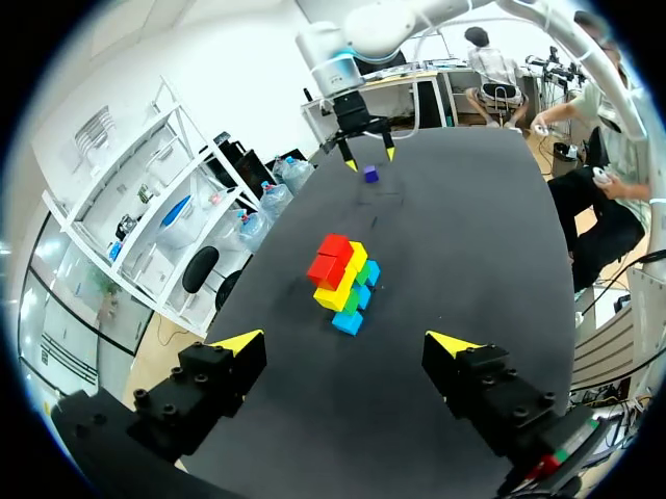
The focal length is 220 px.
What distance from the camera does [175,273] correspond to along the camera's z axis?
45.46 inches

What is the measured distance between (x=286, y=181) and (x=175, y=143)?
3.262ft

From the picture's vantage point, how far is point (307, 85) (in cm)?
236.6

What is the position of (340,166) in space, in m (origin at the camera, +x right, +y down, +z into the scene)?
(-0.006, -0.276, 0.655)

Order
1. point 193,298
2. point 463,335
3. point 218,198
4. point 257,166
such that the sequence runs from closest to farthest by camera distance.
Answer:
point 463,335, point 193,298, point 218,198, point 257,166

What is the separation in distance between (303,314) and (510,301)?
0.335 m

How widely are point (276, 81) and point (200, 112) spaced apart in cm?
109.7

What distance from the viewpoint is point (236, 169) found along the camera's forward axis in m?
1.577

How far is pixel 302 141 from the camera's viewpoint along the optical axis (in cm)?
258.6

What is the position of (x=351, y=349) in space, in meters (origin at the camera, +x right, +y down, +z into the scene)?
(0.012, 0.140, 0.299)

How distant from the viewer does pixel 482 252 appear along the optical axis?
0.303 metres

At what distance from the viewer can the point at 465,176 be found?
0.421m

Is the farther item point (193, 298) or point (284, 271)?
point (193, 298)

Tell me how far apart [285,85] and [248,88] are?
56.9 centimetres

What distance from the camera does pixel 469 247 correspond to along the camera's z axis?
318 mm

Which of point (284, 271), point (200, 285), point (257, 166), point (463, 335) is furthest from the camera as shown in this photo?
point (257, 166)

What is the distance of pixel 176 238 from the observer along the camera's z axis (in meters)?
1.197

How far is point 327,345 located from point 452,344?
0.262m

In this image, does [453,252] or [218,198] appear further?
[218,198]

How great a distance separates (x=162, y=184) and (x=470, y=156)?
1703mm

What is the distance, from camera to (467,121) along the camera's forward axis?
1938 millimetres

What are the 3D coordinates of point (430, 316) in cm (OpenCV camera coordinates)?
(12.3, 8.8, 28.2)

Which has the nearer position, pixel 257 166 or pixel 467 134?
pixel 467 134
